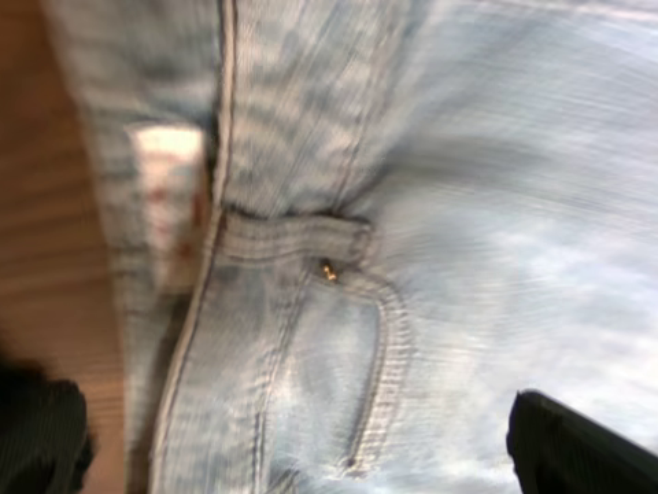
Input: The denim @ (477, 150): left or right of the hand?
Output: Right
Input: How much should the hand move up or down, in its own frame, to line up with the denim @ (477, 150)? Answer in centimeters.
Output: 3.8 cm up
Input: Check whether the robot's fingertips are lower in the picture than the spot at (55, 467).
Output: No
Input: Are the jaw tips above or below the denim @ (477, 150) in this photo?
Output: Below
